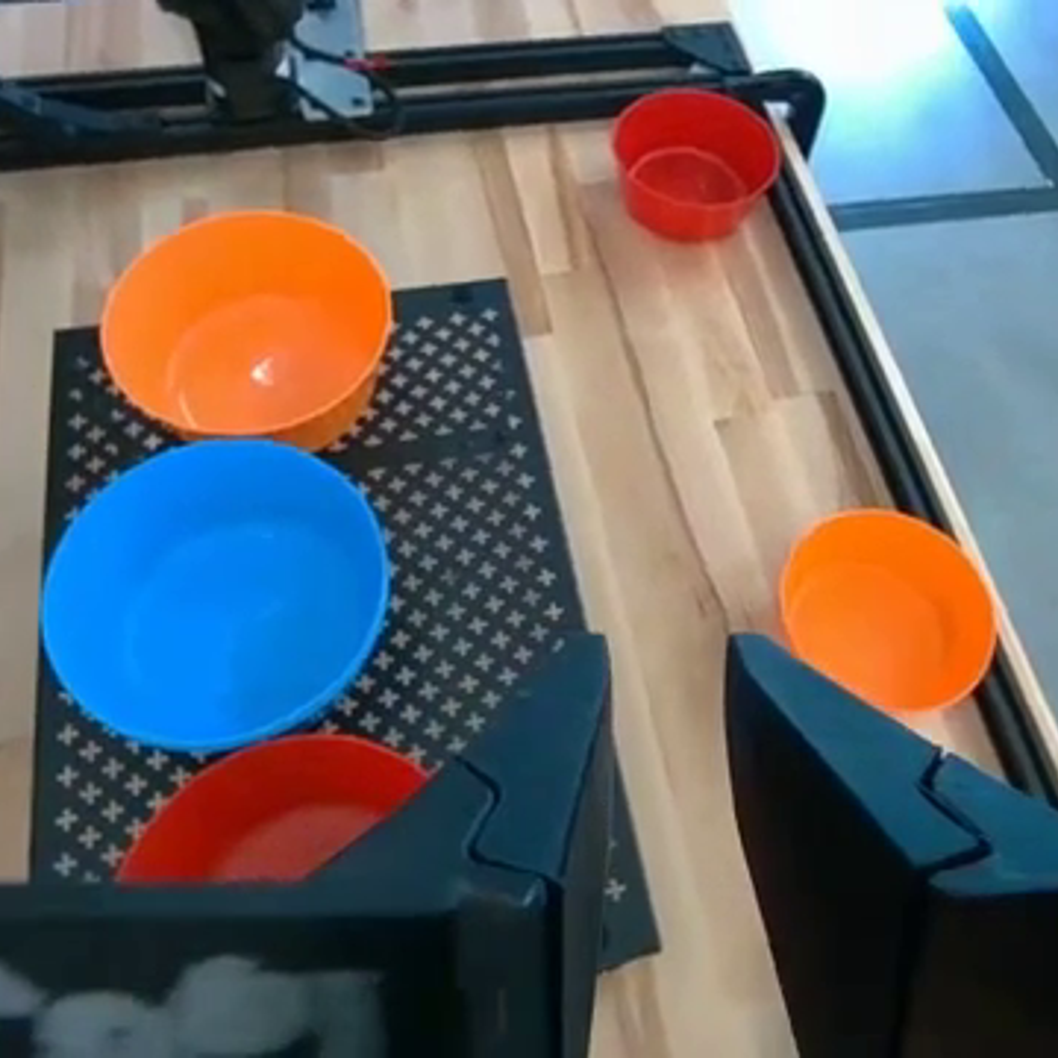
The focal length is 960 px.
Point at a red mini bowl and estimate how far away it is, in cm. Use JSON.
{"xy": [697, 145], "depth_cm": 72.6}
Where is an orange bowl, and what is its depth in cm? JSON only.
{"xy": [245, 321], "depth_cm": 44.2}
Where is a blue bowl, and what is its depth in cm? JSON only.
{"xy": [221, 574], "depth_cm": 38.3}
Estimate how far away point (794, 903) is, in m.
0.086
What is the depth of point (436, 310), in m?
0.474
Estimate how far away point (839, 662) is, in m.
0.545
